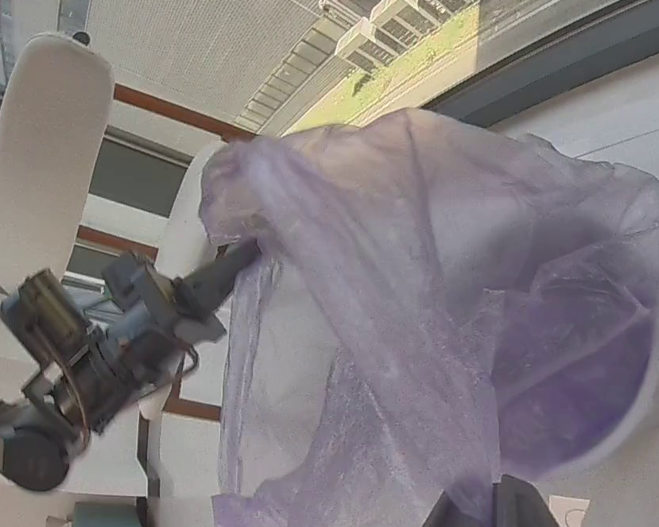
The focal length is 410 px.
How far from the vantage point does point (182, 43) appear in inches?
33.45

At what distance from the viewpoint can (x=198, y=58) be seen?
88.4 centimetres

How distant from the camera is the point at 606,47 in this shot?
459 mm

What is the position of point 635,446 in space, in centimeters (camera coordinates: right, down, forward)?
(33.3, 21.9, 35.7)

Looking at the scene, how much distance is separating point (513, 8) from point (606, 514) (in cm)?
75.8

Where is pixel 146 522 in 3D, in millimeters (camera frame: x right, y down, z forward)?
(-1478, 1821, 2835)

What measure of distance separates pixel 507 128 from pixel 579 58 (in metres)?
0.19

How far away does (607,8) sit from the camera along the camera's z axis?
46.6 centimetres

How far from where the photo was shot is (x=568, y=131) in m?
0.54

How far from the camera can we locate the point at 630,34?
1.394 ft

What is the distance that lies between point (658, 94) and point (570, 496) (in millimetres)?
564

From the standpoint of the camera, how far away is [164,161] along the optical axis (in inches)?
49.18

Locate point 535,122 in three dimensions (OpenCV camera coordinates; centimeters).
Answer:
(32.7, -24.2, 60.8)

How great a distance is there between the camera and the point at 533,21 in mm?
565

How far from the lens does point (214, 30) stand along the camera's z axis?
800mm

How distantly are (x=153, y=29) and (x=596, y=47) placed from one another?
84.5 centimetres
